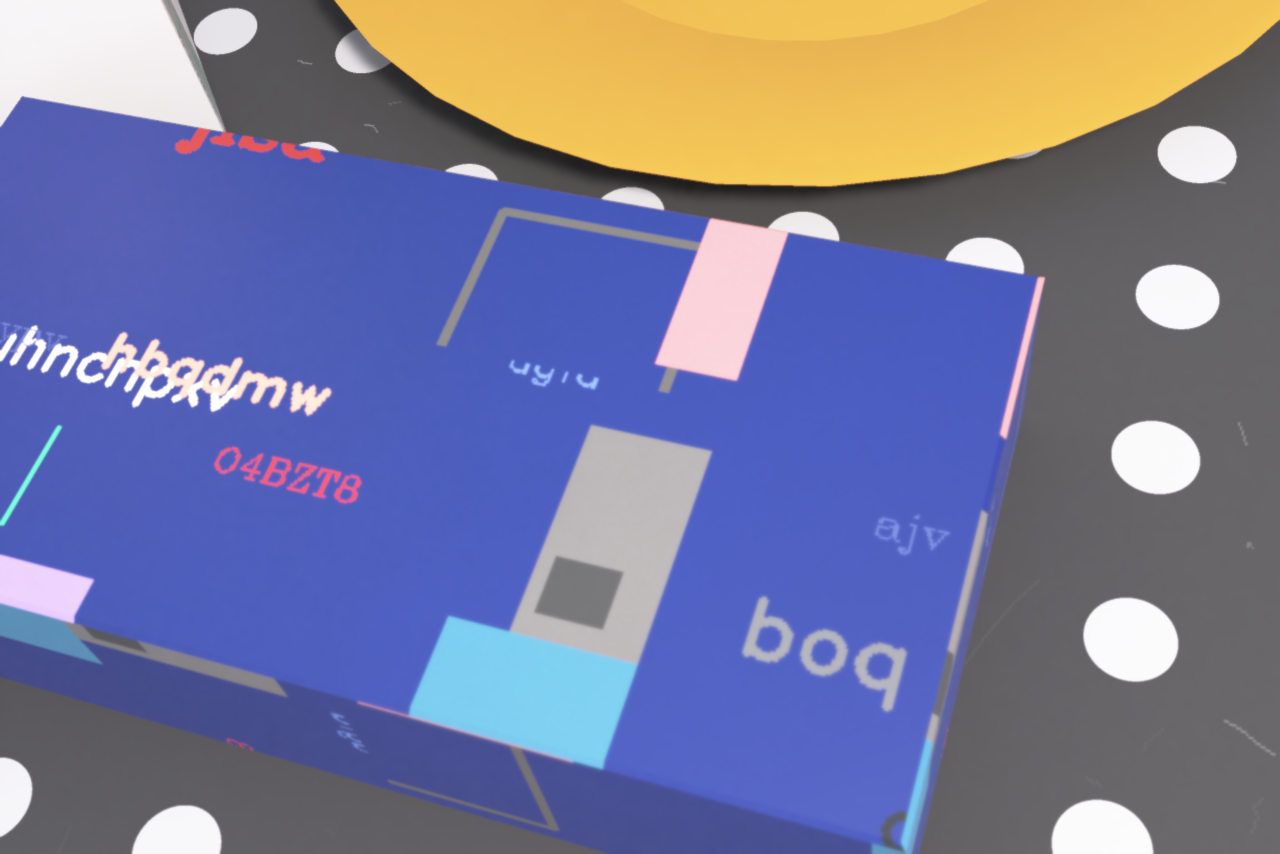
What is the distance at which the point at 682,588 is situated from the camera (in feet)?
0.688

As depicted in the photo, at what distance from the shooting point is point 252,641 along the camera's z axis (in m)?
0.213

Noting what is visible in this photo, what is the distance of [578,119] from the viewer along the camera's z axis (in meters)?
0.290

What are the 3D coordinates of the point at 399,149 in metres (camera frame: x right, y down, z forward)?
(-0.047, -0.054, 0.312)

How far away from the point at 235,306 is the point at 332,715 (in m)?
0.067

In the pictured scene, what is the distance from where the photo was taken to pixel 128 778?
246 millimetres

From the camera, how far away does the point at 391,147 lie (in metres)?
0.312

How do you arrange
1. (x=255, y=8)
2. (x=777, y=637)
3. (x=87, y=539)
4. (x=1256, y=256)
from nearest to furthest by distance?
(x=777, y=637), (x=87, y=539), (x=1256, y=256), (x=255, y=8)

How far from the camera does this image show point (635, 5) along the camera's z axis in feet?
1.050

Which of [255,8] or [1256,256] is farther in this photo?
[255,8]

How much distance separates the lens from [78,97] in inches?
11.35

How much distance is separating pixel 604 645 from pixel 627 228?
2.74 inches

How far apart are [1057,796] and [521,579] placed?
84 millimetres

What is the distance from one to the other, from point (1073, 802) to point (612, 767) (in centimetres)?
7.3

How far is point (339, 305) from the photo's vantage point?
242mm

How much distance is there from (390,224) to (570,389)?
0.044 m

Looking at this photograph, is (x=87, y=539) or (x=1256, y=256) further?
(x=1256, y=256)

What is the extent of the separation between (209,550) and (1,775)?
6.1 cm

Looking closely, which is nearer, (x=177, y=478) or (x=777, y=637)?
(x=777, y=637)

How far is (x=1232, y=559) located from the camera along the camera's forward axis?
0.245 metres

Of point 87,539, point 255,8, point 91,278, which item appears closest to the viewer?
point 87,539

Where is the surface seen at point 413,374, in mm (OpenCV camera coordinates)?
(-33, -8, 233)

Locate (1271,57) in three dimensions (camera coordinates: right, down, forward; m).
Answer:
(0.118, -0.069, 0.299)
